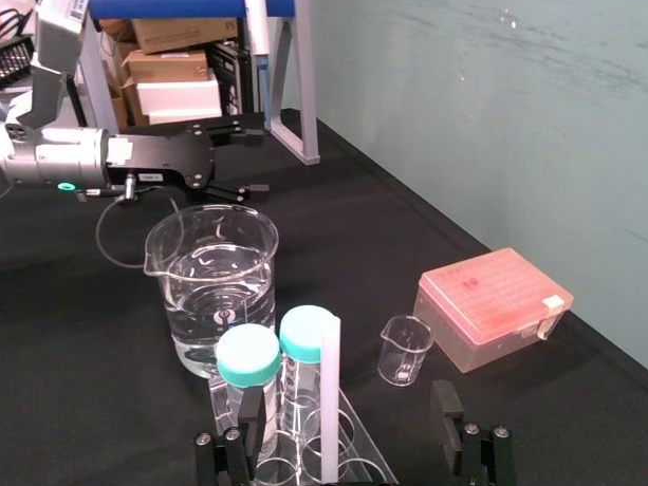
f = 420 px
Distance, the surface at (373, 225) to the surface at (233, 393)? Measure in centimeters. No need to be exact.
About 36 centimeters.
Distance, the surface at (290, 474) to the surface at (62, 301)? Measure in centimeters. No need to be exact.
About 29 centimeters.
Distance, the surface at (524, 348) to the surface at (329, 78)? Measure in centimeters. No need to be exact.
About 111 centimeters.
Compute the depth of the surface at (190, 89) in camera coordinates. Measure in centimeters. No need to be exact.
About 167 centimeters.
From where this photo was taken, how far away is the surface at (329, 78)? Measure in centimeters. No need to be exact.
About 130 centimeters.
I want the depth gap: how far behind the surface at (290, 474) is the surface at (524, 348)? Measure in centimeters. No need to be exact.
About 13 centimeters.
Check if the surface at (62, 301) is closer to camera than the surface at (373, 225). Reply YES or NO.
YES.
